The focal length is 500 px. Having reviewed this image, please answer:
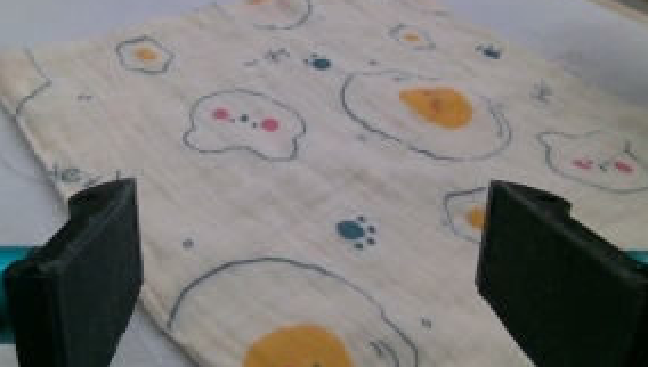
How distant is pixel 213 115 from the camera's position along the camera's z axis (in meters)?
0.22

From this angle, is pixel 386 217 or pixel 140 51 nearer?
pixel 386 217

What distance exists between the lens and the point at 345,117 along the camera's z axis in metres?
0.25

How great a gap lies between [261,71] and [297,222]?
0.10m

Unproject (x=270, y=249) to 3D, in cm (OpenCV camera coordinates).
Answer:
(-2.0, 2.4, 17.8)

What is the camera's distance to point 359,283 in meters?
0.18

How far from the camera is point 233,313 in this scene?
15.6 centimetres

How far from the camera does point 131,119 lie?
0.679 feet

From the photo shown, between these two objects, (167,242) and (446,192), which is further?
(446,192)

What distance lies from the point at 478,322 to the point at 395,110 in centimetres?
12.1

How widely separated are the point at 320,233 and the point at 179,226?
0.05 metres

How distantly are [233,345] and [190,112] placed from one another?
114mm

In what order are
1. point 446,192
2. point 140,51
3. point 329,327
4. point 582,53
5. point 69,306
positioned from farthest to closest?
point 582,53 → point 140,51 → point 446,192 → point 329,327 → point 69,306

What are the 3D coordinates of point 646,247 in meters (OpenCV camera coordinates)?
(0.138, 0.028, 0.231)

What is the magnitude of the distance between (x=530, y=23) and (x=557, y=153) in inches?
6.36

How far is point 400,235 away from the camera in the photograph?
0.652ft

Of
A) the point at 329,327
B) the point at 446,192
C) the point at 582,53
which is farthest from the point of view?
the point at 582,53

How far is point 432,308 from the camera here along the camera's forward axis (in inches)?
7.00

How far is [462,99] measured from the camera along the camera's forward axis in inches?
11.22

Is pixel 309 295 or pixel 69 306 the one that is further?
pixel 309 295

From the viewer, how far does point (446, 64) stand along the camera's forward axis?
0.31 metres

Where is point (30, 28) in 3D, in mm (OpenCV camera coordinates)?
(-149, -79, 236)

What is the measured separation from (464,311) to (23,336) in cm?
15.1
